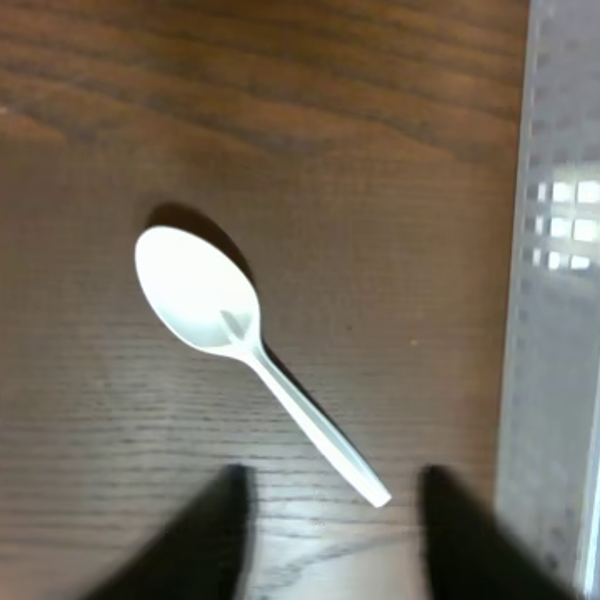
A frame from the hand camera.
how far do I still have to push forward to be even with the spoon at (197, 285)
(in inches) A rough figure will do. 5 inches.
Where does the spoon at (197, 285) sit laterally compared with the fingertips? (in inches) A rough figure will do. Left 2 inches.
